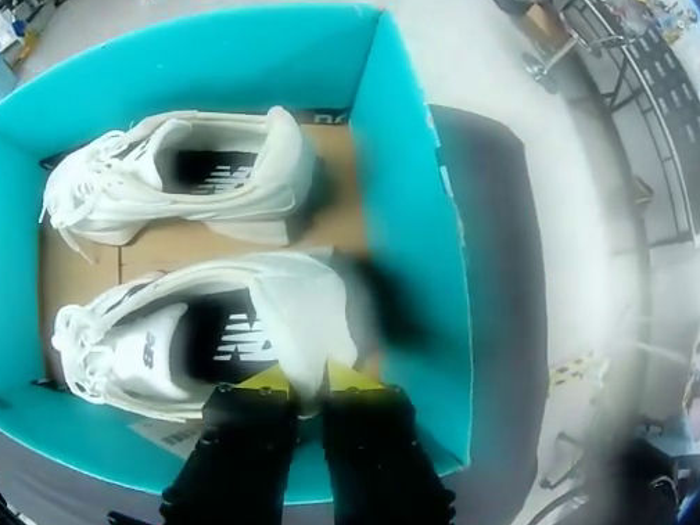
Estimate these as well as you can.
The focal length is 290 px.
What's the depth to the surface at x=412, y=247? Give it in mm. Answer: 177 millimetres
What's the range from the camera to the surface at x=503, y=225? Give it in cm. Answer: 31.3 centimetres
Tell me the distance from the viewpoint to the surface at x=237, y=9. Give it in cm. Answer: 12.3 centimetres
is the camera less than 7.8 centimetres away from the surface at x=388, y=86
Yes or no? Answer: no
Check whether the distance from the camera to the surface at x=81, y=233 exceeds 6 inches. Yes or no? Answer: yes
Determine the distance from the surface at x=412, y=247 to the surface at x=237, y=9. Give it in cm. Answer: 19.3 centimetres
